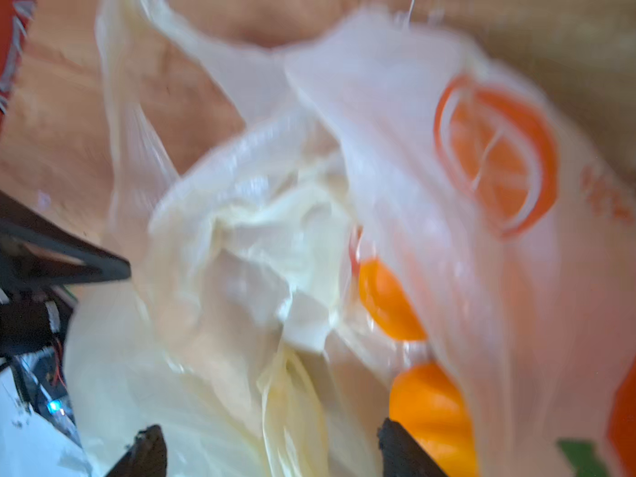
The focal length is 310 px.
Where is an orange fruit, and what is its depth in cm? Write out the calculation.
Pixel: (380, 292)
Edges: (364, 261), (405, 340)
Span in pixels = √((405 − 364)² + (340 − 261)²) = 89 px
Real span ≈ 5.1 cm
Distance from the camera = focal length × real span / span in pixels = 310 × 5.1 / 89 = 17.8 cm
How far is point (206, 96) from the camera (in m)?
0.311
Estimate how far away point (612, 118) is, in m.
0.177
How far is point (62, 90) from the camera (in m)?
0.423
